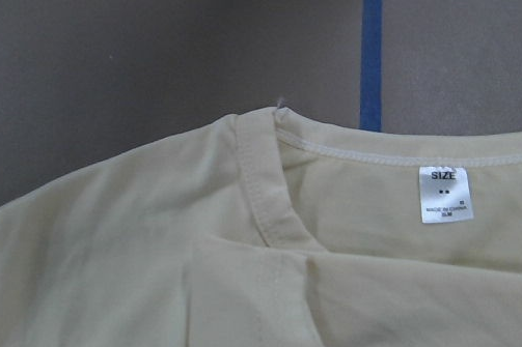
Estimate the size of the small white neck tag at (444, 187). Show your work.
Physical span: about 2.5 cm
Edge pixels: (443, 167), (447, 222)
Apparent span = sqrt((447 - 443)^2 + (222 - 167)^2) = 55 px
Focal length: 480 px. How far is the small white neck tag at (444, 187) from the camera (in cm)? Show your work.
Distance from the camera = focal length * physical span / apparent span = 480 * 2.5 / 55 = 21.8 cm
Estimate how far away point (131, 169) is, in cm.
23.0
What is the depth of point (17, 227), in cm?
22.3
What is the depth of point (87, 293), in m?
0.208
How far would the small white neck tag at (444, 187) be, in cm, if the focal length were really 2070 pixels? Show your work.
Distance from the camera = focal length * physical span / apparent span = 2070 * 2.5 / 55 = 94.1 cm
